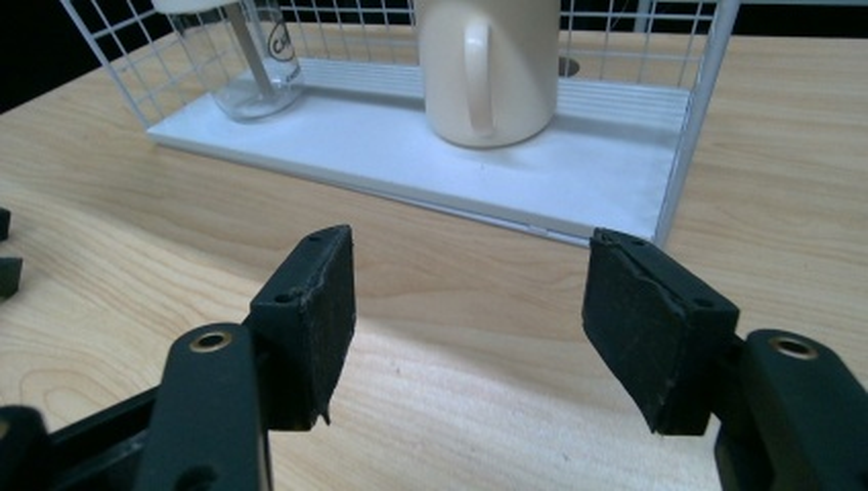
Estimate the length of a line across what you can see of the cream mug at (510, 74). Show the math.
Real span: about 7.6 cm
Edges: (424, 74), (557, 74)
Span in pixels = 557 - 424 = 133 px
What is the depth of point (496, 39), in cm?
22.3
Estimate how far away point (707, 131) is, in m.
0.283
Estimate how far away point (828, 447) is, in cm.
5.0
